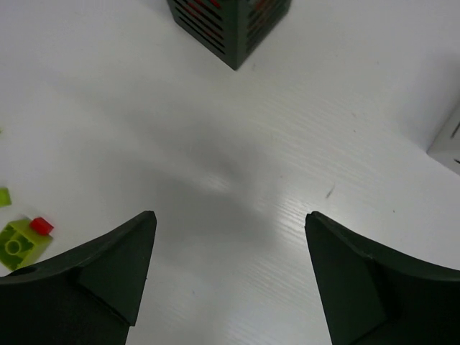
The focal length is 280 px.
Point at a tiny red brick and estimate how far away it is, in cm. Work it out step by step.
Pixel: (39, 224)
Opposite edges: (33, 220), (49, 232)
Apparent span = sqrt((49 - 33)**2 + (232 - 220)**2) = 20 px
Real span ~ 1.8 cm
Distance = focal length * real span / apparent span = 280 * 1.8 / 20 = 25.2 cm
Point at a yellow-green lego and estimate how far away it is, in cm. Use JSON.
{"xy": [23, 246], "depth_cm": 24.0}
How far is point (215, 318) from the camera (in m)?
0.256
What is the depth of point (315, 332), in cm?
25.6
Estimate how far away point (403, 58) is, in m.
0.256
